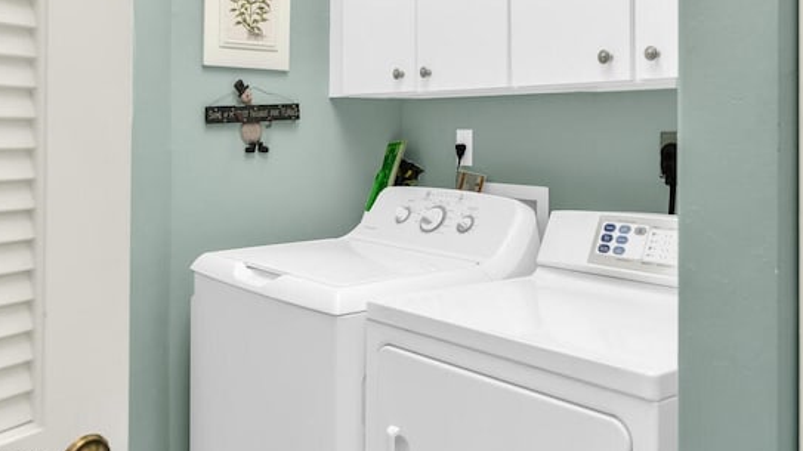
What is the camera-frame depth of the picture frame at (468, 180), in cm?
242.0
